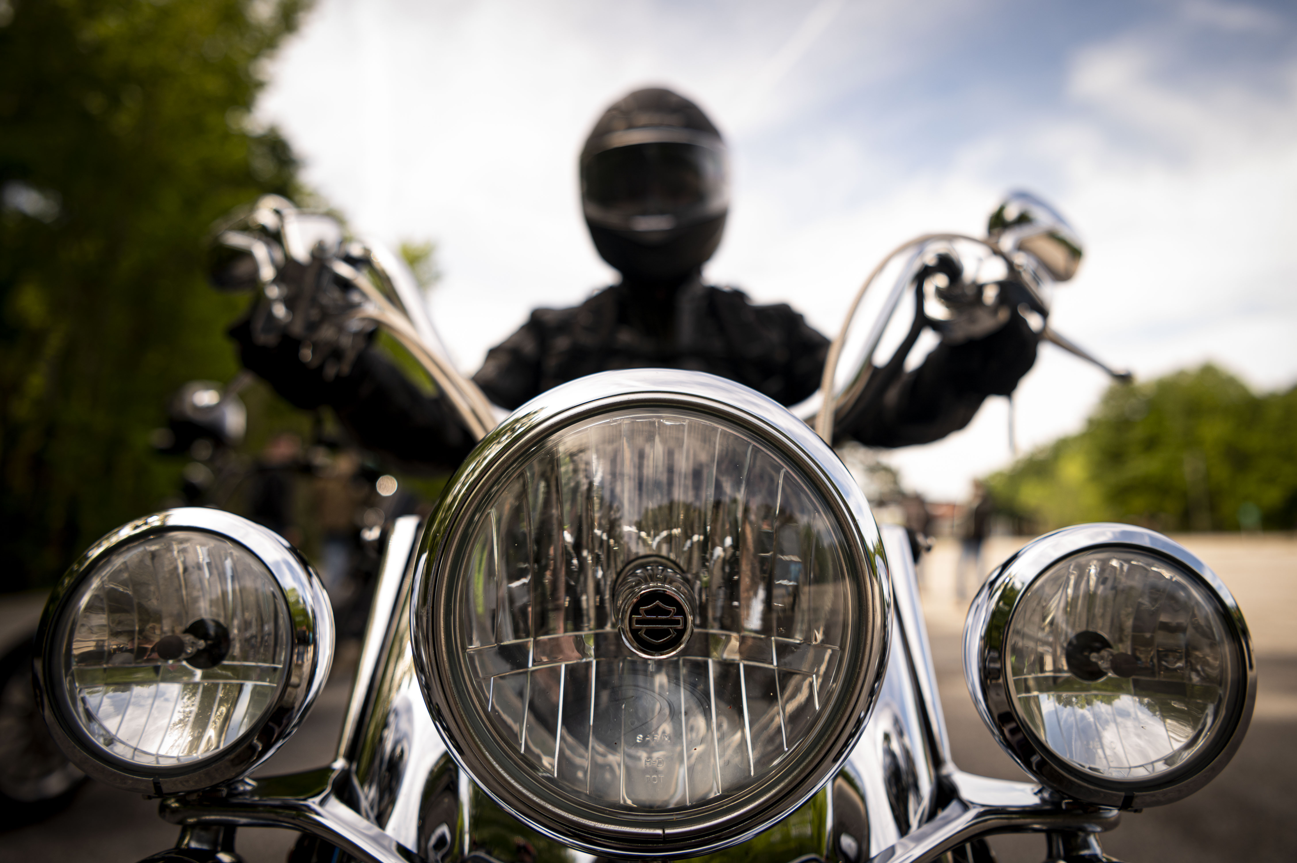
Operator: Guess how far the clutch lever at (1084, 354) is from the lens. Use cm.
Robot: 100.6 cm, roughly.
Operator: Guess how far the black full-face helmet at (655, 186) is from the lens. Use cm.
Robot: 132.0 cm, roughly.
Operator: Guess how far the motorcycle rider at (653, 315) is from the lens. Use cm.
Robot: 143.6 cm, roughly.
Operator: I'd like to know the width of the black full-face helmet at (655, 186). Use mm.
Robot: That'd be about 280 mm.
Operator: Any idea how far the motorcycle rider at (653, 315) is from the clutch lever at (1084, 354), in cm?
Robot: Looks like 64.6 cm.
